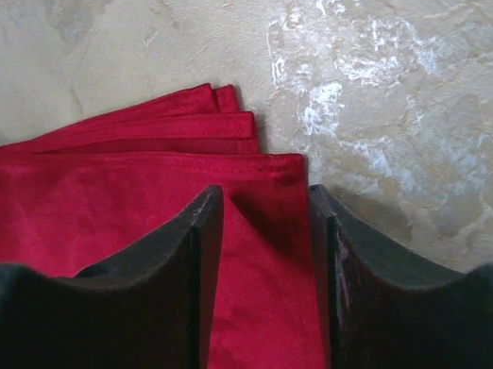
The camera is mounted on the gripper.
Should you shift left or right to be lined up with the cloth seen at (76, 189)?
left

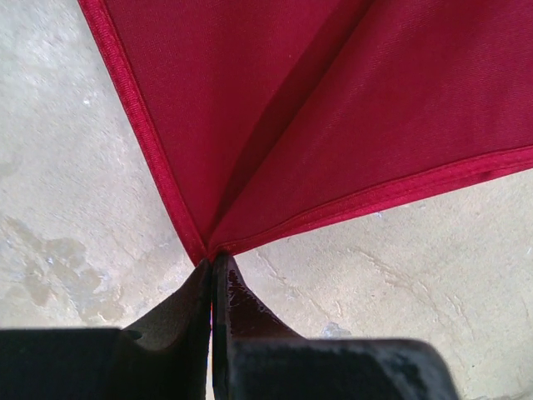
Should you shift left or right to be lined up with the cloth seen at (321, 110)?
right

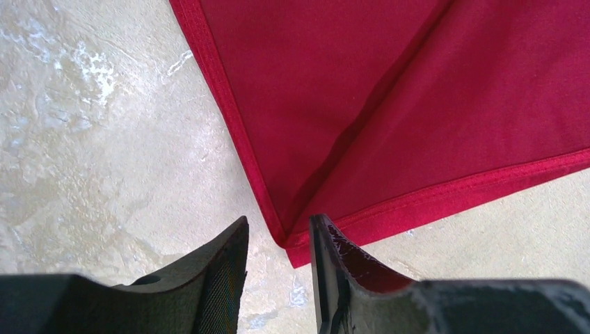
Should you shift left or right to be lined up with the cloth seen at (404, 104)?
right

